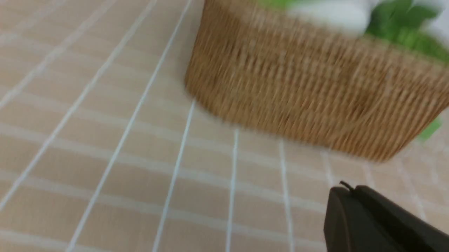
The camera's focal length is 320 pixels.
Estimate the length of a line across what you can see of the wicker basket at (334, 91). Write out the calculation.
Real size ~ 23.6 cm
Edges: (194, 47), (434, 119)
Size in pixels = sqrt((434 - 194)**2 + (119 - 47)**2) = 251 px
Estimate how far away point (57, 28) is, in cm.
34.4
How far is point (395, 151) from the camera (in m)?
0.328
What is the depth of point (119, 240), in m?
0.195
